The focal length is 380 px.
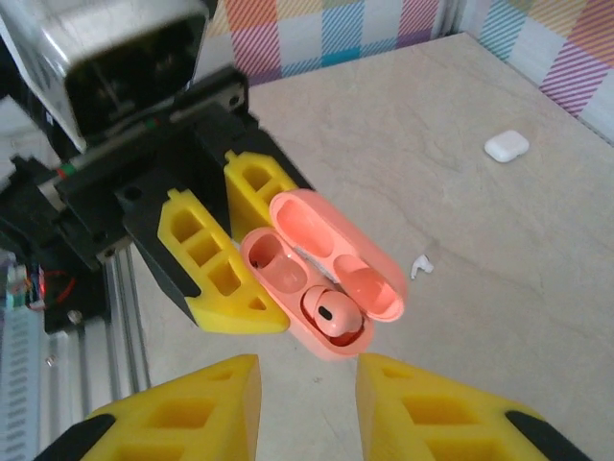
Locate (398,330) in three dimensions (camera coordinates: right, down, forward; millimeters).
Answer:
(105, 108, 412)

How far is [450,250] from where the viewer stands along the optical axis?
46.8 centimetres

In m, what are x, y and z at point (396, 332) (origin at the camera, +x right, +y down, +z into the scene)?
(0.103, 0.110, 0.410)

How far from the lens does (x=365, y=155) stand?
0.569 m

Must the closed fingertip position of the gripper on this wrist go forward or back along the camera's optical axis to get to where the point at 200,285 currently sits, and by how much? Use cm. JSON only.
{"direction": "forward", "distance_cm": 3.7}

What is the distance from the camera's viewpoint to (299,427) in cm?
36.0

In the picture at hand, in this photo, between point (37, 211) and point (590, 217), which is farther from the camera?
point (590, 217)

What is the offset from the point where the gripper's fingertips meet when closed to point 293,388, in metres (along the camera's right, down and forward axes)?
(-0.011, 0.124, 0.289)

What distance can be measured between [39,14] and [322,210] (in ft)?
0.294

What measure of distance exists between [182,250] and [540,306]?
16.99 inches

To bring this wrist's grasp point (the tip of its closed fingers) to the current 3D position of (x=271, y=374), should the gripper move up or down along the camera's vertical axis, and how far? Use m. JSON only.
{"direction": "down", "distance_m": 0.112}

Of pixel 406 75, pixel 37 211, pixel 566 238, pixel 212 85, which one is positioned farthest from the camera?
pixel 406 75

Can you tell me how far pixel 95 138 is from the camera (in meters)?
0.139

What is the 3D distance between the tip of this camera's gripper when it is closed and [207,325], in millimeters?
58

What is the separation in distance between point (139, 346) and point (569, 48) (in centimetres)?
75.2

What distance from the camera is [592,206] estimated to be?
498 mm

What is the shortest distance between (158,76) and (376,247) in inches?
3.41

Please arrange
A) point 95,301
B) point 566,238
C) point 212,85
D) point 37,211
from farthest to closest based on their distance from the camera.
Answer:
point 566,238 → point 95,301 → point 37,211 → point 212,85

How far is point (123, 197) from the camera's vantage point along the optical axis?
0.133 meters

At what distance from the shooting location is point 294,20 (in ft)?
2.219

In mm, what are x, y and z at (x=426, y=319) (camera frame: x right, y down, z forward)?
(138, 97, 418)

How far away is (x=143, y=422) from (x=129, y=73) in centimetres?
8.3

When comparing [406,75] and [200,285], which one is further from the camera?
[406,75]

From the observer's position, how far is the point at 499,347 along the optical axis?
397mm

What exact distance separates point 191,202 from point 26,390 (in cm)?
39.6

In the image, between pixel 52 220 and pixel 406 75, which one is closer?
pixel 52 220

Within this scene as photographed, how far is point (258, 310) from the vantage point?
0.441 feet
